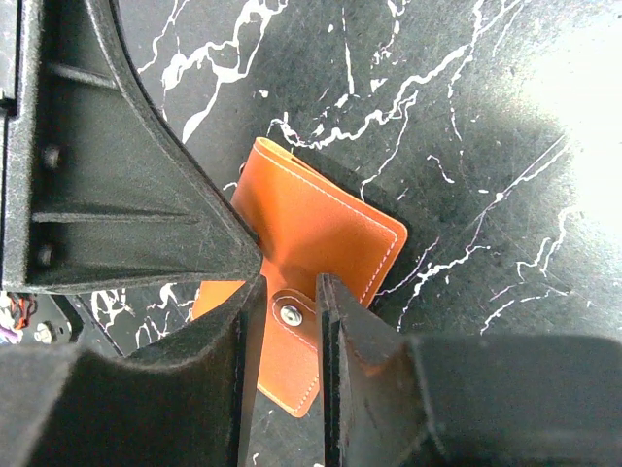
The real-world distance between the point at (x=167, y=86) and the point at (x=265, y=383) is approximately 6 inches.
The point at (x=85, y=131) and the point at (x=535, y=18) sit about 5 inches from each other.
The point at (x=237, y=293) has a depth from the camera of 5 inches.
